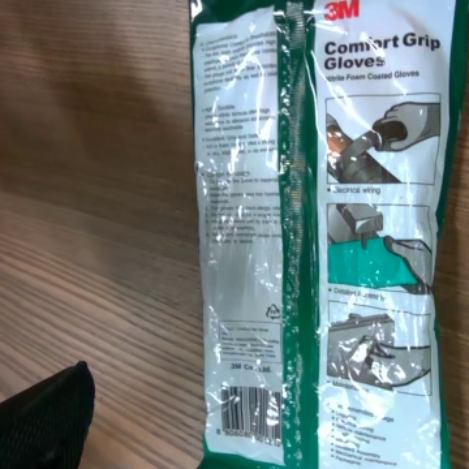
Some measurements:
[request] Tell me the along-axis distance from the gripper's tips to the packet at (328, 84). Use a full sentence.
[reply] The approach depth from the fingertips to the packet at (328, 84) is about 13.5 centimeters.
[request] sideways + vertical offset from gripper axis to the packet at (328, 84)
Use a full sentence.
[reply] To center the packet at (328, 84) on the tool axis, the gripper moves 1.4 centimeters to the right and 5.3 centimeters up.
